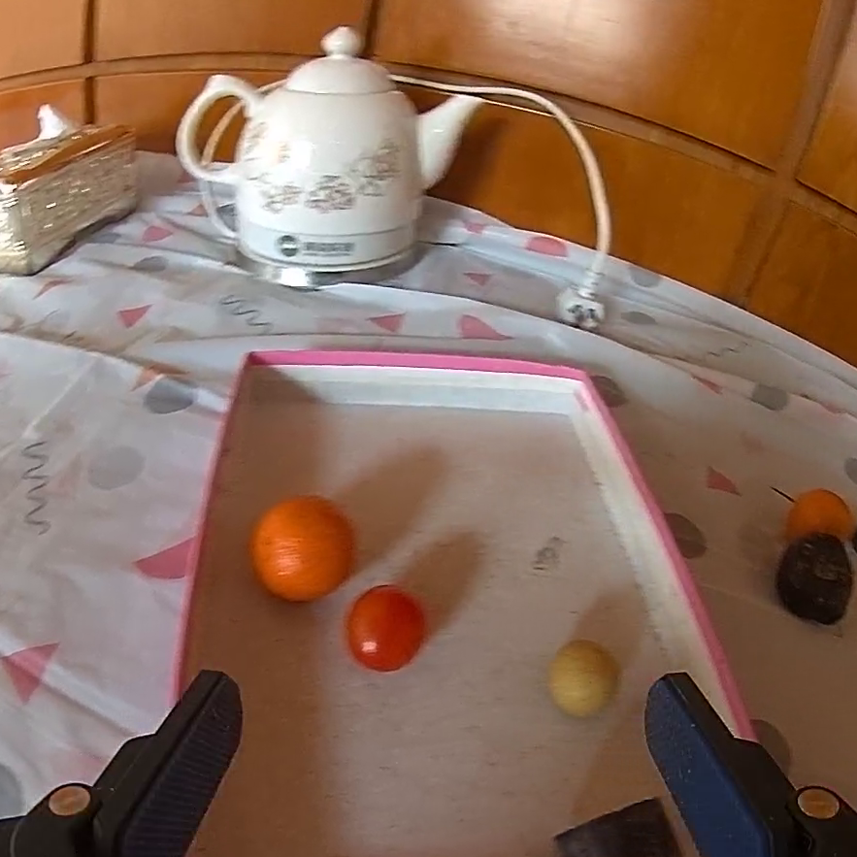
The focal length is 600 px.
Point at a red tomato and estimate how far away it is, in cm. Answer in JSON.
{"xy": [384, 623], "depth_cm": 19.8}
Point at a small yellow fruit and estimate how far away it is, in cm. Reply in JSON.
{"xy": [583, 675], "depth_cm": 19.8}
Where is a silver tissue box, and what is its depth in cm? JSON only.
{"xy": [22, 207], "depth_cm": 35.9}
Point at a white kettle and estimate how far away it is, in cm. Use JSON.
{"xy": [336, 163], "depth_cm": 35.4}
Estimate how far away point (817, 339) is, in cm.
46.7
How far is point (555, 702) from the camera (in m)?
0.211
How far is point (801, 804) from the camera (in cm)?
6.7
